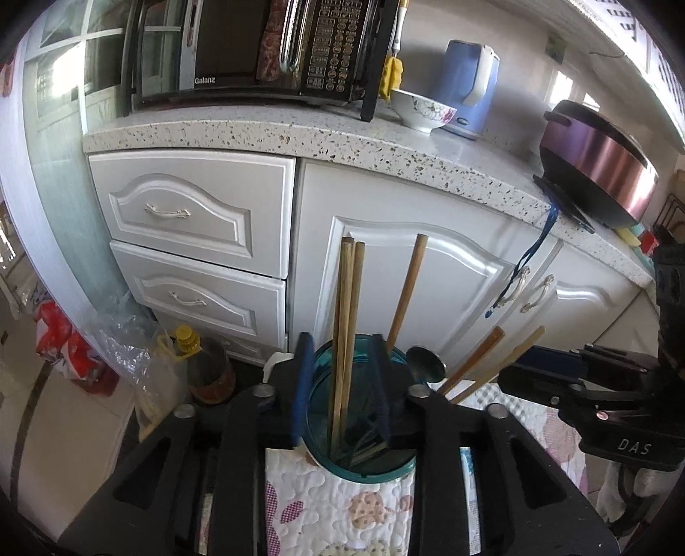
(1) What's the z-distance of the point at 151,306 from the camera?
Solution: 57.6 cm
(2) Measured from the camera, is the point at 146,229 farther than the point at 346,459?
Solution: yes
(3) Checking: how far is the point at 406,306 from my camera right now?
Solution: 20.6 cm
